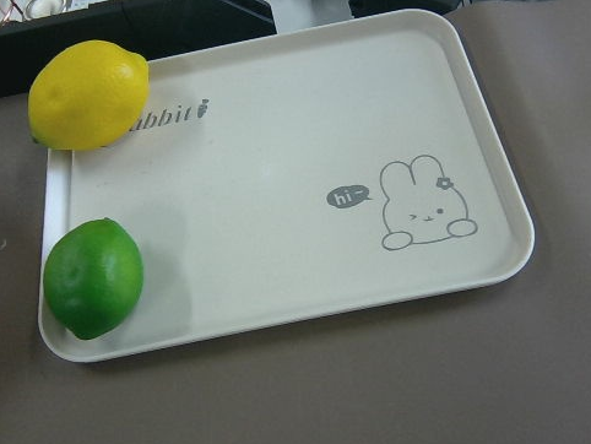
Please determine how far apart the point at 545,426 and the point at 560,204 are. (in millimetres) ~135 mm
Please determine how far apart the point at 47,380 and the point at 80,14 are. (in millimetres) ~262 mm
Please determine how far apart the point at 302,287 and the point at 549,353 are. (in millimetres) ~147 mm
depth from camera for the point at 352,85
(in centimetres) ~41.7 cm
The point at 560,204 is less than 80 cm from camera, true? yes
